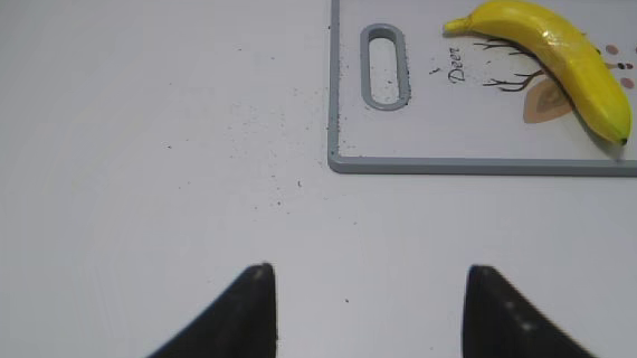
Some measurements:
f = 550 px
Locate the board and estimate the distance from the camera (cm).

(492,163), 41.2 cm

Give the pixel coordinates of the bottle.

Can't see any bottle.

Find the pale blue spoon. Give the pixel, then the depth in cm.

Not in the image.

